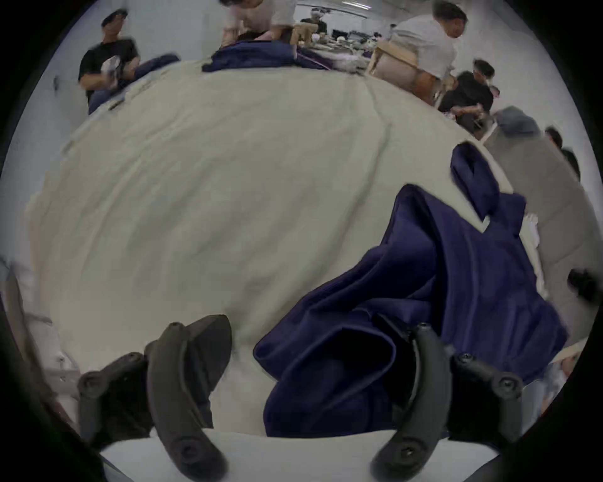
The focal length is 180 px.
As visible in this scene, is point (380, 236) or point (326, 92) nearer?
point (380, 236)

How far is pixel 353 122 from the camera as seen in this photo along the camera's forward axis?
0.665 ft

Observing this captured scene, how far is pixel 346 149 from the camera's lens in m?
0.17

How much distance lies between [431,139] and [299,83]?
0.918 ft

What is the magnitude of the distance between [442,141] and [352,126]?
0.889 ft

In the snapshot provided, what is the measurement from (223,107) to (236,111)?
0.03 metres

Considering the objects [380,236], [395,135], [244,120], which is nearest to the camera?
[380,236]

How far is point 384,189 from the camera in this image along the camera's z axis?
0.15 metres

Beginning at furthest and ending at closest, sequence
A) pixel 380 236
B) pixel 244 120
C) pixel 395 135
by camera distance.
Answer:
1. pixel 395 135
2. pixel 244 120
3. pixel 380 236

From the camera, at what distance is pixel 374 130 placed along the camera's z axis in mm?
205

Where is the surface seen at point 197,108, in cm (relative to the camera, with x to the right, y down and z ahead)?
(-14.6, -18.7, 17.5)

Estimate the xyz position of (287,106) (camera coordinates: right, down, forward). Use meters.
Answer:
(-0.019, -0.180, 0.193)

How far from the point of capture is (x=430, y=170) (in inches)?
7.73

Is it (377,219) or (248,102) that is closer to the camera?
(377,219)

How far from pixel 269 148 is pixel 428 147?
0.907 feet

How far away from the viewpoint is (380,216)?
0.14m

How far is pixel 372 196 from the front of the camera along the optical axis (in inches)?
5.80

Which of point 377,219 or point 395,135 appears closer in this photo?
point 377,219

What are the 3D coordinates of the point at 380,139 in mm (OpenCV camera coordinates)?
(105, -135, 197)

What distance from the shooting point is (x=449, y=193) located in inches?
7.26

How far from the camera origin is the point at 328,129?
18.2cm

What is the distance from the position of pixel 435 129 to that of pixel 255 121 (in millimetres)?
444

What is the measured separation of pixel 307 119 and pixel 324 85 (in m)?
0.19
